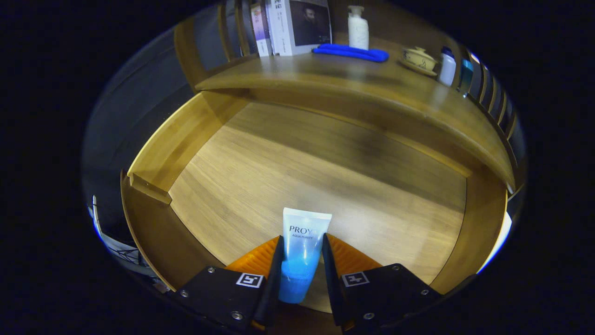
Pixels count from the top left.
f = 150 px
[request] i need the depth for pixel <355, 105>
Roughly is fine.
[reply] 0.20 meters
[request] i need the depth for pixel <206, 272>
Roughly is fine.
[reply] 0.06 meters
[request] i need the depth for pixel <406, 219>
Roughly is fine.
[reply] 0.15 meters
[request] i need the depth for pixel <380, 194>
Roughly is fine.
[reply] 0.18 meters
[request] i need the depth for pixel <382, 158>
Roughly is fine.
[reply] 0.20 meters
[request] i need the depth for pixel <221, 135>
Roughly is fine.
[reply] 0.26 meters
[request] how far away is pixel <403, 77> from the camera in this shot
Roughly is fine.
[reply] 0.13 meters
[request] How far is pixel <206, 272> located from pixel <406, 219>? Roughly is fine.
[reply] 0.22 meters
